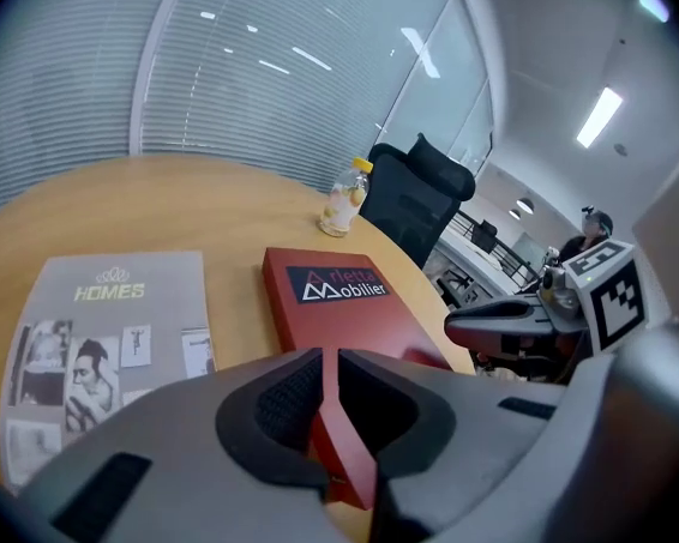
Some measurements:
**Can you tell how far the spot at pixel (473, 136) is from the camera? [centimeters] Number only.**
162.1

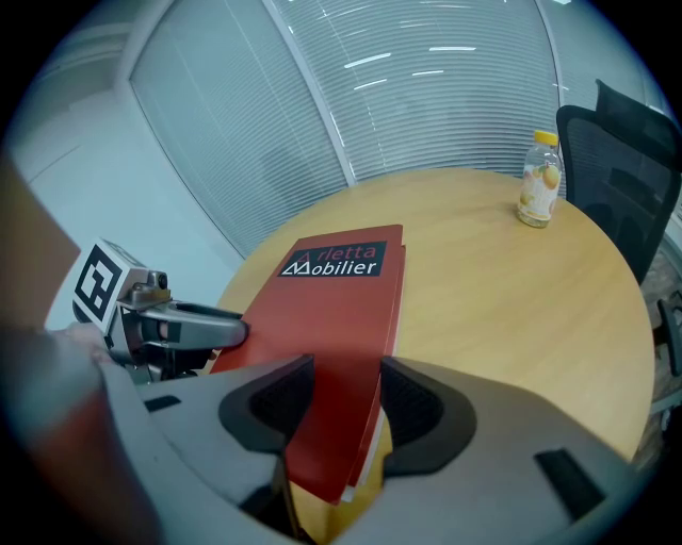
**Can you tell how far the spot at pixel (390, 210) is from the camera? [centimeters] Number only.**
40.0

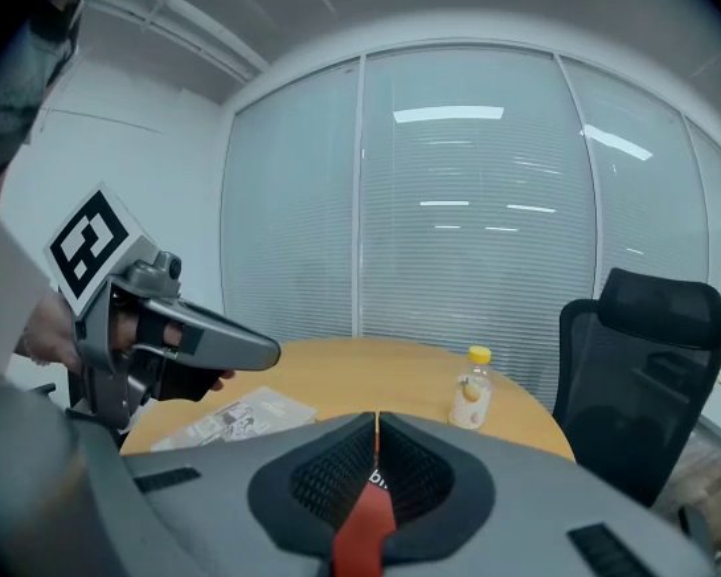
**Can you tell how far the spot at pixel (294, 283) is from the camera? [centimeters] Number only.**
112.0

